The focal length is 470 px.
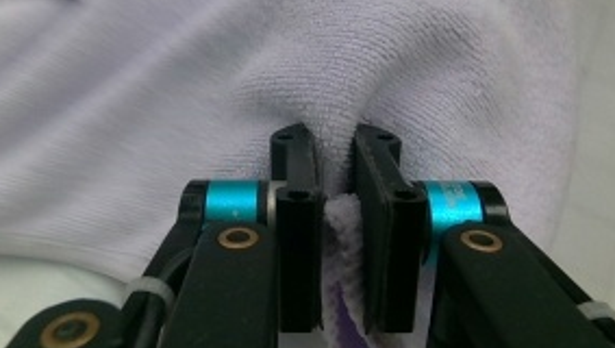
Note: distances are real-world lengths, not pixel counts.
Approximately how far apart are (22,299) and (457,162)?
123 mm

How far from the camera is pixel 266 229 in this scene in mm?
74

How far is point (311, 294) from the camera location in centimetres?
8.2

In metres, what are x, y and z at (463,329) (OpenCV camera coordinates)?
(0.023, 0.023, 0.072)

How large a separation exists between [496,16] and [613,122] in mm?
89

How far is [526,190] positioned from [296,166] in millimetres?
64

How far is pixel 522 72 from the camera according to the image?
0.411 ft

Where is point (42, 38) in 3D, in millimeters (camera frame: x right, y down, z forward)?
(-101, -51, 170)

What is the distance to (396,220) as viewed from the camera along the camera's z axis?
77mm

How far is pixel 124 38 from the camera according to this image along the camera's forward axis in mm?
164

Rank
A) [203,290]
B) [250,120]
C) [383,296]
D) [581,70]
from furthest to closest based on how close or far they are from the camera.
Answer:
[581,70] → [250,120] → [383,296] → [203,290]

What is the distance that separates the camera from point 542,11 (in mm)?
132

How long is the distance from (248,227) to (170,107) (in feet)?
0.297

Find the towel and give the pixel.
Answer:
(153, 44)

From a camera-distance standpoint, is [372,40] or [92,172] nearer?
[372,40]

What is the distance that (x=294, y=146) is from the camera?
3.73 inches

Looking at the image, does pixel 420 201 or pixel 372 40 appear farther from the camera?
pixel 372 40

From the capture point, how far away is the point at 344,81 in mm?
102
